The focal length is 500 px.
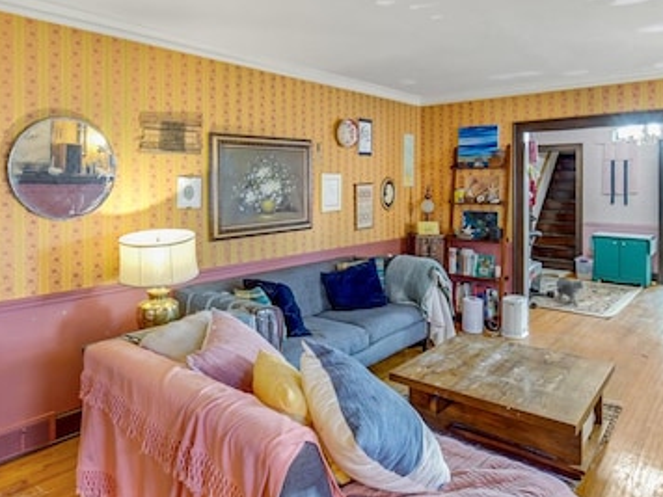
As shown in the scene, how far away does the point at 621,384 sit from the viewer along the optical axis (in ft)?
12.6

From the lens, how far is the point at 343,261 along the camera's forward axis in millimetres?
4562

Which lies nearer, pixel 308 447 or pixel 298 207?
pixel 308 447

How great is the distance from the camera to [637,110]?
14.6ft

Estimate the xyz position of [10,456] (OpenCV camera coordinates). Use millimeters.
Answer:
(-1763, 1135, 2840)

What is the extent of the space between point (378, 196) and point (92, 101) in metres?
3.12

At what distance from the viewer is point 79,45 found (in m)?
2.92

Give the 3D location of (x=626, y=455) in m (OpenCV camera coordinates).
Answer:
(1.66, 1.15, 2.87)

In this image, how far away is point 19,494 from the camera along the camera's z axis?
255 centimetres

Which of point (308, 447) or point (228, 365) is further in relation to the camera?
point (228, 365)

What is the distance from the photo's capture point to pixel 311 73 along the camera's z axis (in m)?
4.34

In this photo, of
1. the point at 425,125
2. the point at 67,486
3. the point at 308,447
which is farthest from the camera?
the point at 425,125

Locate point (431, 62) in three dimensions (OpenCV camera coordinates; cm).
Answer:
(84, -158, 407)

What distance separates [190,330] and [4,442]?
4.62 ft

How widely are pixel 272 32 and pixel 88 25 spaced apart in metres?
1.12

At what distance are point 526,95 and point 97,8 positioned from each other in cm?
406

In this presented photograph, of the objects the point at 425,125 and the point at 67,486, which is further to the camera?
the point at 425,125

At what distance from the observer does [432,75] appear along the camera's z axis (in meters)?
4.54

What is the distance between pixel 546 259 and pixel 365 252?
5.00 meters

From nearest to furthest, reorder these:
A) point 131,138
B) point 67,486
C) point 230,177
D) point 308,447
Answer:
1. point 308,447
2. point 67,486
3. point 131,138
4. point 230,177

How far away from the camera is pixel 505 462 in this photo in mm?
1848

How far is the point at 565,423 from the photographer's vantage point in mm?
2337

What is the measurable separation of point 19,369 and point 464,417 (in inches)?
98.6
